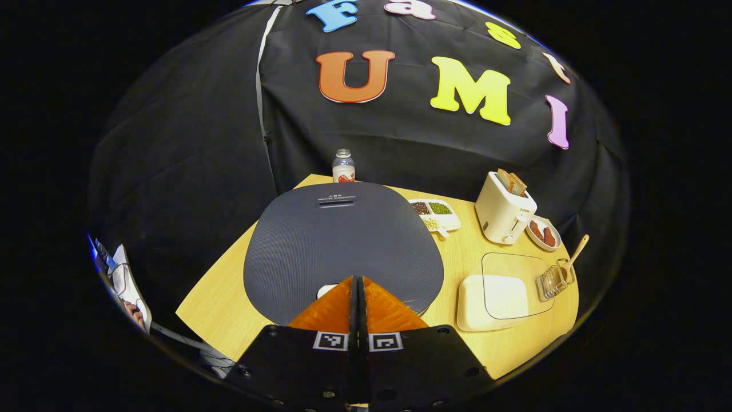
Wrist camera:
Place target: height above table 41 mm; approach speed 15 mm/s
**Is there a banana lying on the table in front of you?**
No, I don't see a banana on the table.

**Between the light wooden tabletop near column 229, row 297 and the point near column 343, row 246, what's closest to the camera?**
The point near column 343, row 246

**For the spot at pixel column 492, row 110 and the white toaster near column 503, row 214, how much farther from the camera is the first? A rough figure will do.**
~10 centimeters

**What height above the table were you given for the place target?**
41 mm

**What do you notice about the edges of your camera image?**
The view is a strongly curved fisheye image that fades to black around the edges.

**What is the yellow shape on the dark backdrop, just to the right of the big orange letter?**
It is a yellow letter M.

